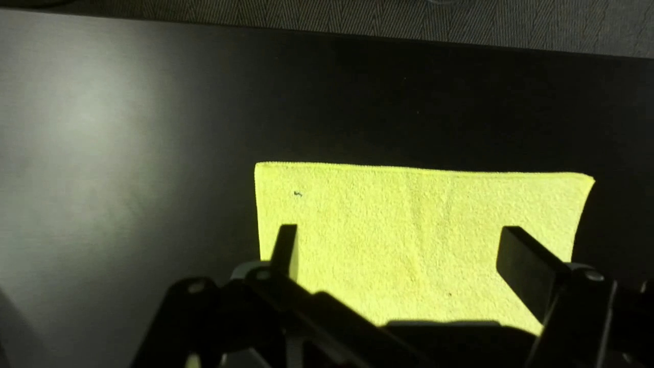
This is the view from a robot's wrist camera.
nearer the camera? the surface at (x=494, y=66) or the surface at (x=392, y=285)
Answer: the surface at (x=494, y=66)
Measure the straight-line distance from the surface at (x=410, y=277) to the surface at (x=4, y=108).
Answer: about 470mm
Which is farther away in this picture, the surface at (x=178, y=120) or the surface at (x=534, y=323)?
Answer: the surface at (x=534, y=323)
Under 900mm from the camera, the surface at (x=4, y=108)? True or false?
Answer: true
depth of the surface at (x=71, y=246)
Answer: about 435mm
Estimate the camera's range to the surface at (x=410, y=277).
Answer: about 441mm
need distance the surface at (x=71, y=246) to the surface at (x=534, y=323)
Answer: about 559mm
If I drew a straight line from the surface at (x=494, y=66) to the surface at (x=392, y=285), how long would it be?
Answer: about 262mm
